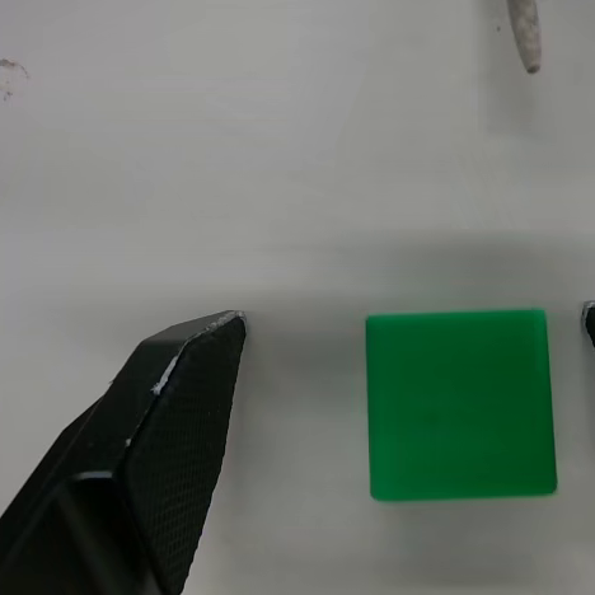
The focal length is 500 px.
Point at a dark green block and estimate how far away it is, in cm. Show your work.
Position in the image: (460, 398)
Edges: (457, 313), (464, 498)
Size in the image = √((464 − 457)² + (498 − 313)²) = 185 px
True size ≈ 3.0 cm
Depth = focal length × true size / size in the image = 500 × 3.0 / 185 = 8.1 cm
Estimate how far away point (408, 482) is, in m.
0.082
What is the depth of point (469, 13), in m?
0.103
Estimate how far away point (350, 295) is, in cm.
10.1
